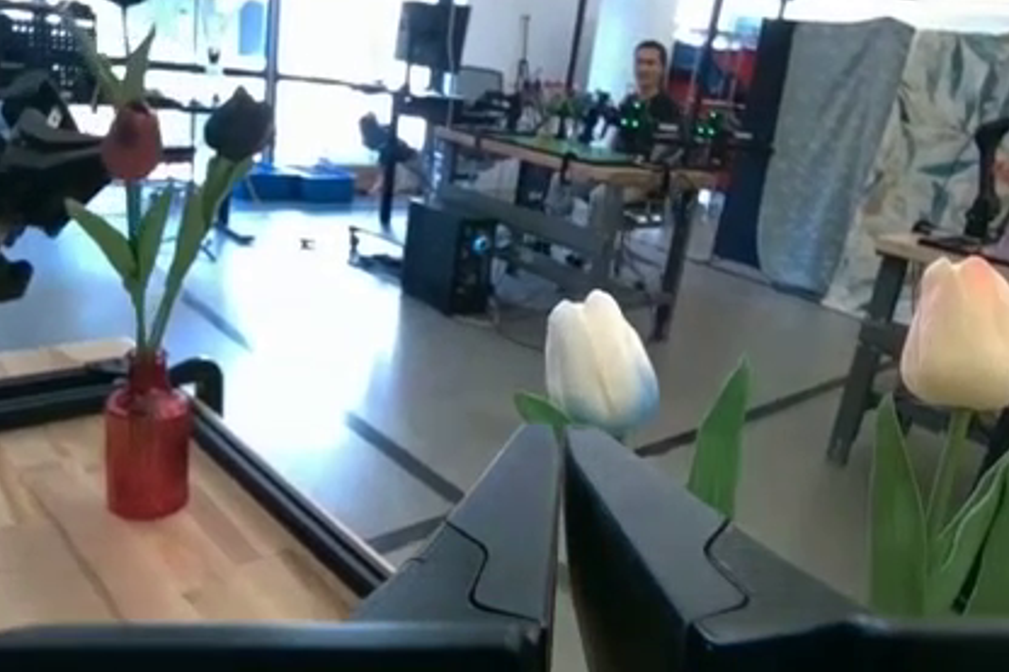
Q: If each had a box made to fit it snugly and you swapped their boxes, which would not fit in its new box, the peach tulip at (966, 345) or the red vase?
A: the red vase
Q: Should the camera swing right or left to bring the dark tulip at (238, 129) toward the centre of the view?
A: left
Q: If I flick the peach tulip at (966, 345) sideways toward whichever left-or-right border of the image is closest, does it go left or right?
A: right
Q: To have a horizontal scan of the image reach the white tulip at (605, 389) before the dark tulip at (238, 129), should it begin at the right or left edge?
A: right
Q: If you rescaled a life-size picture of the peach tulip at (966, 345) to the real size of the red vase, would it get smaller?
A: no
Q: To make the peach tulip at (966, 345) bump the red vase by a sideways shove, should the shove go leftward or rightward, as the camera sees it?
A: leftward
